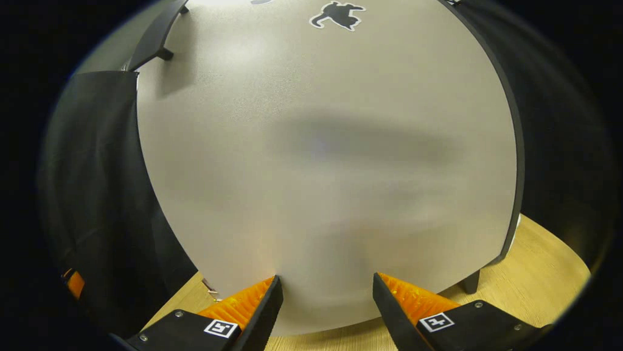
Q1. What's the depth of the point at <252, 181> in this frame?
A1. That's 13.3 centimeters.

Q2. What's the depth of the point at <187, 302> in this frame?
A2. That's 37.0 centimeters.

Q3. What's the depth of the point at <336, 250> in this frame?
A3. That's 14.7 centimeters.

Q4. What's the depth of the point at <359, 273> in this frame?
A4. That's 15.4 centimeters.

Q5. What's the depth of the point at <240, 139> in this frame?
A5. That's 12.7 centimeters.

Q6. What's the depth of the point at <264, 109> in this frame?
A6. That's 12.3 centimeters.

